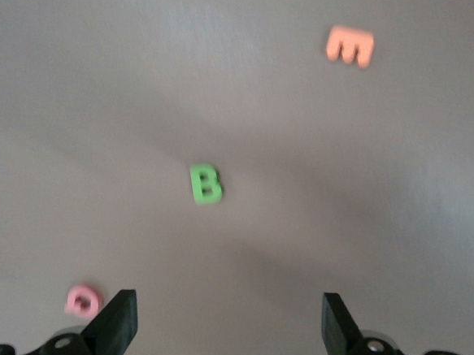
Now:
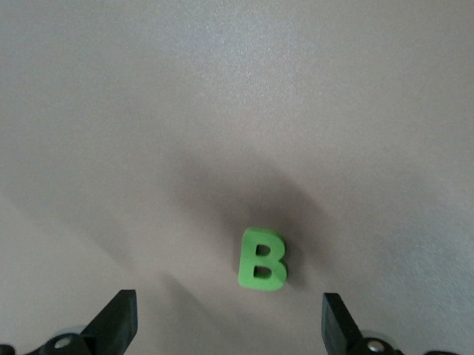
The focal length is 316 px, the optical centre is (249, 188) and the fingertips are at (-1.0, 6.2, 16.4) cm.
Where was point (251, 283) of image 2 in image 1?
[202, 199]
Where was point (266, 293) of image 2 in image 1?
[214, 205]
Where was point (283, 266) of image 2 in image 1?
[218, 183]
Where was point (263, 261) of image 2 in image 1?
[205, 183]
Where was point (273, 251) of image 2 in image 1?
[210, 175]
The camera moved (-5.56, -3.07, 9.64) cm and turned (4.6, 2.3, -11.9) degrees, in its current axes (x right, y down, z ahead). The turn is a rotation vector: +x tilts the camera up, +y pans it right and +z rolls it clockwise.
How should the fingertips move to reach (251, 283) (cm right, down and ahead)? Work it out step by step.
Same point in image 1: (202, 199)
Lens distortion: small
Corrected for the turn = (202, 199) rotated by (-4.6, -2.3, 11.9) degrees = (185, 213)
Shift in y = 213 - 283 = -70 px
Pixels from centre = 213 - 188 = 25 px
Depth = (focal length × move down - pixels from centre × move ahead) / shift = (316 × (-3.07) - 25 × 9.64) / (-70) = (-970.12 - 241) / (-70) = -1211.12 / (-70) = 17.3 cm
Right of the camera = (x - centre x) × depth / focal length = (251 - 249) × 17.3 / 316 = 0.1 cm
Down from the camera = (y - centre y) × depth / focal length = (283 - 188) × 17.3 / 316 = 5.2 cm
From the fingertips = (right, down, depth) - fingertips = (0.1, 5.2, 17.3) - (-1.0, 6.2, 16.4) = (1.1, -1.0, 0.9) cm
Is that point where the fingertips would close? maybe
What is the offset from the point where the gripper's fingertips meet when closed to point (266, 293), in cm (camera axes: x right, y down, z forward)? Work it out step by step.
Same point in image 1: (214, 205)
Lens distortion: small
Corrected for the turn = (214, 205) rotated by (-4.6, -2.3, 11.9) degrees = (195, 222)
Shift in x = 195 - 266 = -71 px
Pixels from centre = 195 - 249 = -54 px
Depth = (focal length × move right - pixels from centre × move ahead) / shift = (316 × (-5.56) - (-54) × 9.64) / (-71) = (-1756.96 - (-520.56)) / (-71) = -1236.4 / (-71) = 17.4 cm
Right of the camera = (x - centre x) × depth / focal length = (266 - 249) × 17.4 / 316 = 0.9 cm
Down from the camera = (y - centre y) × depth / focal length = (293 - 188) × 17.4 / 316 = 5.8 cm
From the fingertips = (right, down, depth) - fingertips = (0.9, 5.8, 17.4) - (-1.0, 6.2, 16.4) = (1.9, -0.4, 1.0) cm
Is that point where the fingertips would close? maybe
